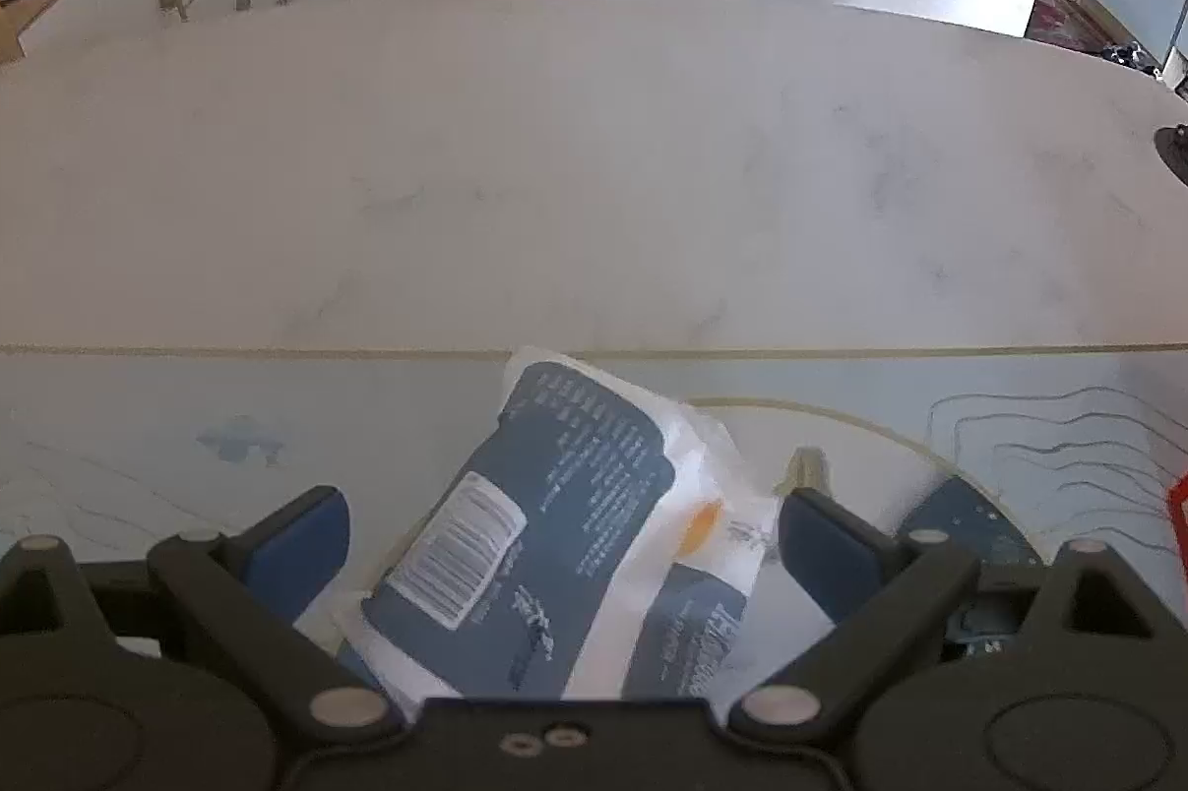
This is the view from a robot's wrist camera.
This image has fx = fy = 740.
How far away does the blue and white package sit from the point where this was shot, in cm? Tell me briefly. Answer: 18.2 cm from the camera.
